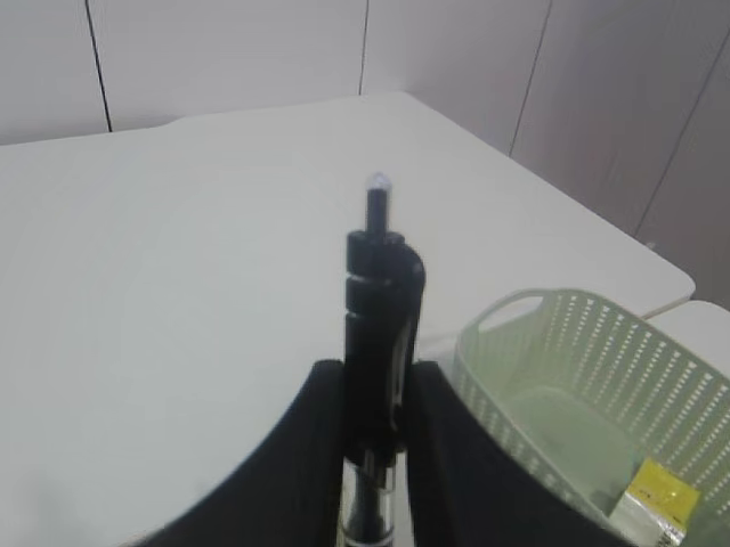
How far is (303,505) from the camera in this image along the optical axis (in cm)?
7.0

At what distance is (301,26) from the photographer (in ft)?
2.76

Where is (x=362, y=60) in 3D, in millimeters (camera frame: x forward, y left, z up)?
(924, 6, 318)

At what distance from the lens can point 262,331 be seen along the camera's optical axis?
1.614 ft

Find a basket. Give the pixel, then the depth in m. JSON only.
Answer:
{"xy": [536, 343], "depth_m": 0.451}

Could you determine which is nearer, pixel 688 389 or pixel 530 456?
pixel 530 456

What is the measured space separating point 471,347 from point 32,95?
2.143 ft

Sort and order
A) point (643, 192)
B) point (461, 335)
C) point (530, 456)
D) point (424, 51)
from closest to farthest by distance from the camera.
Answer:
1. point (530, 456)
2. point (461, 335)
3. point (424, 51)
4. point (643, 192)

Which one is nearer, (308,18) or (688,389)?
(688,389)

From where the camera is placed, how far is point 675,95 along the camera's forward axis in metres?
1.40

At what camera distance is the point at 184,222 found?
61.4 cm

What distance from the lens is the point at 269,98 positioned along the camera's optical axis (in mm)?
883

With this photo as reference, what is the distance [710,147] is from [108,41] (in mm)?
1431

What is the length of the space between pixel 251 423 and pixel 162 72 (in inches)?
22.15

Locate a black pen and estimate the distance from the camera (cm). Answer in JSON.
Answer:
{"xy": [376, 331], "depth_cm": 10.8}

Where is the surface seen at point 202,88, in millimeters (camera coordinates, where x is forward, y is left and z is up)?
(822, 238, 242)

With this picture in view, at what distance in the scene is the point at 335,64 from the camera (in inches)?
35.58

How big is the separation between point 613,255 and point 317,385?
2.017ft

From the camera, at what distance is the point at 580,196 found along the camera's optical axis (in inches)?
57.73
